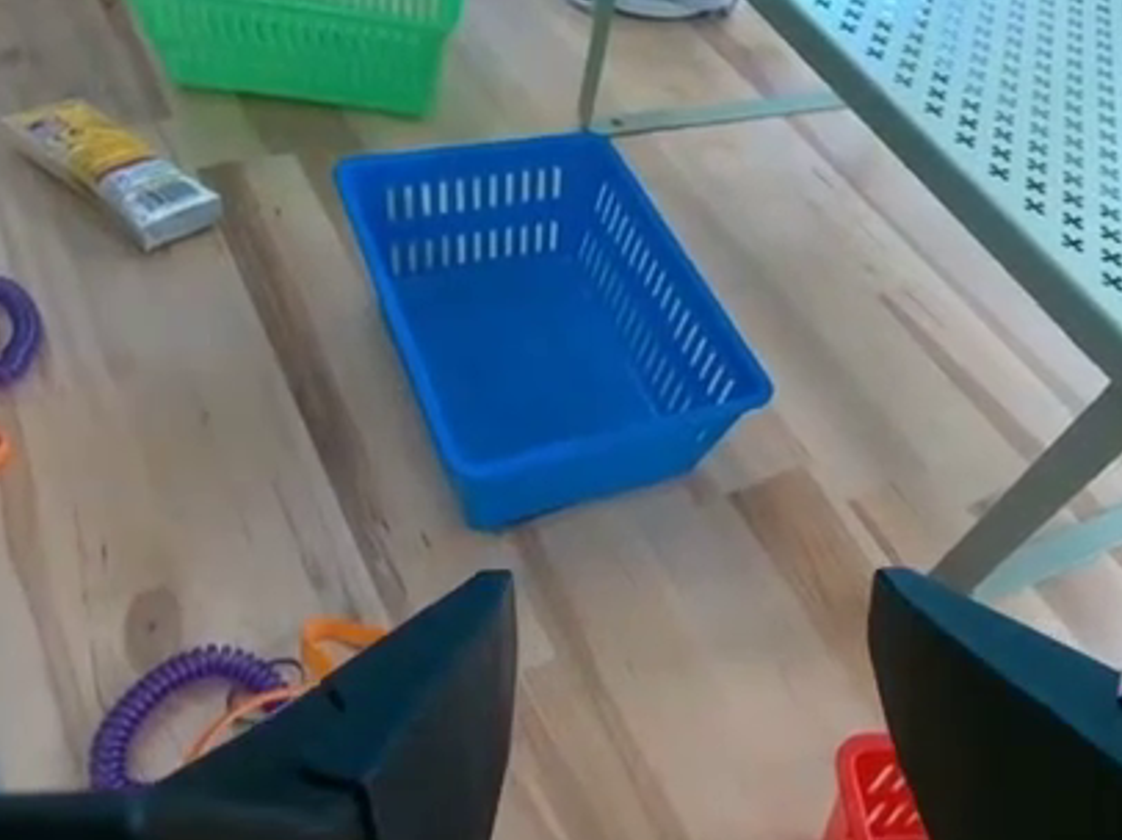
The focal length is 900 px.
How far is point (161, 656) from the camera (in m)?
0.269
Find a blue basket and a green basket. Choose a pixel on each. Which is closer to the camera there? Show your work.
Blue basket: pixel (587, 374), depth ≈ 36.6 cm
Green basket: pixel (305, 23), depth ≈ 41.7 cm
Comparison: 36.6 < 41.7
Closer to the camera: blue basket
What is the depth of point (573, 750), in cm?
27.4
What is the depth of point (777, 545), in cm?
33.4
